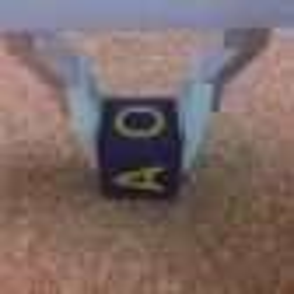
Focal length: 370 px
The width of the purple block is 0.034 meters.
The scene depth at the purple block is 0.155 meters.
